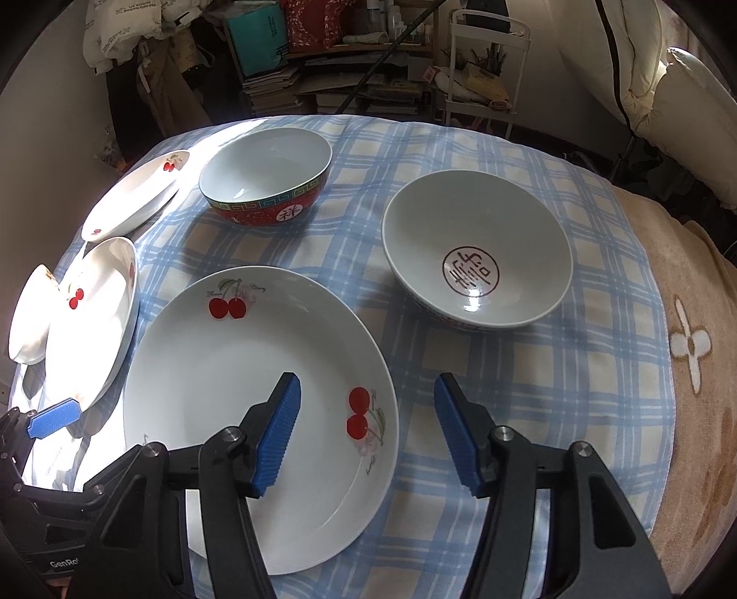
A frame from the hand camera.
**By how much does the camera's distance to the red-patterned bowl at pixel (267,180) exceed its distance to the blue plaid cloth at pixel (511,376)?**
around 8.2 centimetres

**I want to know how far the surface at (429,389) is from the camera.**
around 15.6 centimetres

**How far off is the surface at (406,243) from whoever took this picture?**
around 17.2 centimetres

